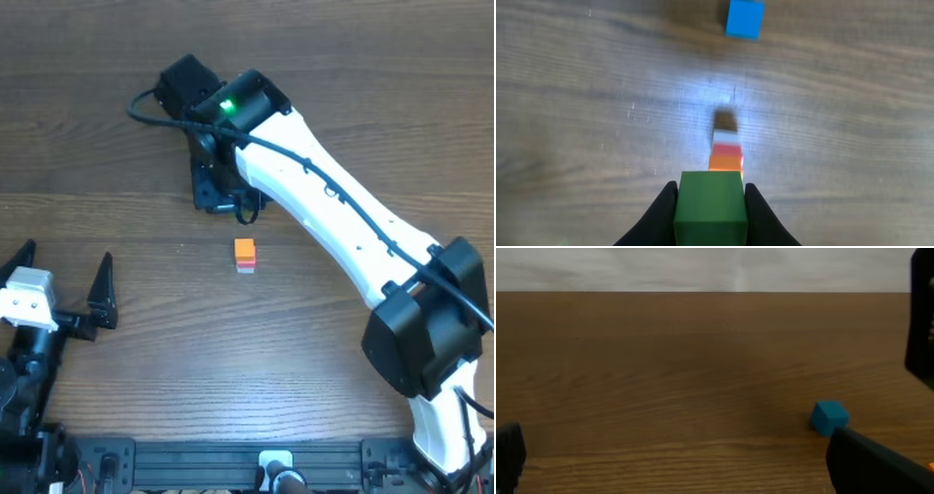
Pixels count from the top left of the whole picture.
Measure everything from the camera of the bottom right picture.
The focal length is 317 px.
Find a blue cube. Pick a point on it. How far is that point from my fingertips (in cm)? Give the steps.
Where the fingertips would meet: pixel (673, 445), depth: about 9.6 cm
Blue cube: pixel (829, 415), depth: about 33.0 cm
Ahead = object depth - fingertip depth = 33.0 - 9.6 = 23.4 cm
Right of the fingertips: about 16.5 cm
Down from the fingertips: about 5.6 cm
Distance = sqrt(ahead^2 + right^2 + down^2) = sqrt(23.4^2 + 16.5^2 + 5.6^2) = 29.2 cm
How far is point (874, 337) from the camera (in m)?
0.539
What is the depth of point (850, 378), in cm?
43.0
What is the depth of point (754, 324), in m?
0.553
